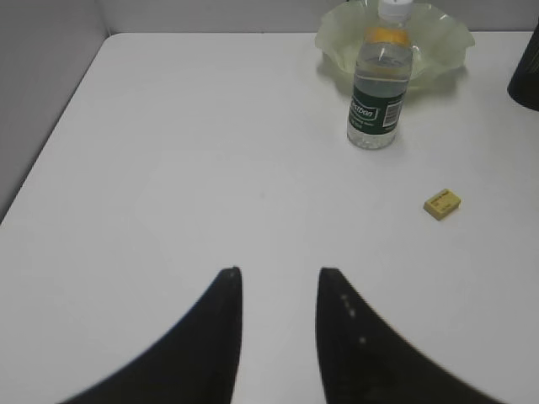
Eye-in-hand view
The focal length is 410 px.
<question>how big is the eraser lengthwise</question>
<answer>36 mm.</answer>
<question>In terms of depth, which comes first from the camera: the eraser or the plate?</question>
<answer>The eraser.</answer>
